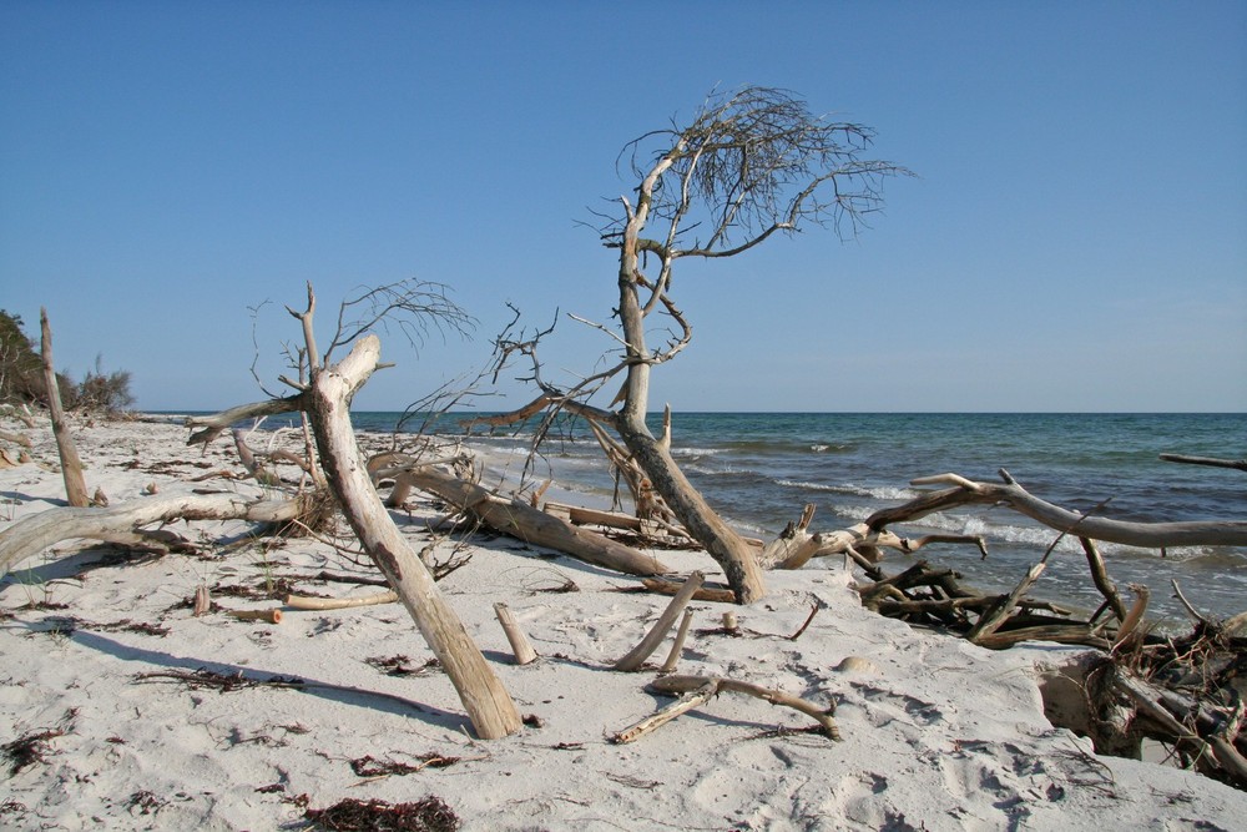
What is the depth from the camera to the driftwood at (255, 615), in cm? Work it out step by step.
Opposite edges: (229, 614), (282, 614)
Actual size across the line of sight ≈ 29.2 cm
Size in pixels = 282 - 229 = 53 px
Focal length ≈ 780 px
Depth = focal length · actual size / size in pixels = 780 · 29.2 / 53 = 429.7 cm
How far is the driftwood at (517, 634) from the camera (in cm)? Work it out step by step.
Opposite edges: (495, 602), (530, 664)
Actual size across the line of sight ≈ 34.6 cm
Size in pixels = √((530 - 495)² + (664 - 602)²) = 71 px
Depth = focal length · actual size / size in pixels = 780 · 34.6 / 71 = 380.1 cm
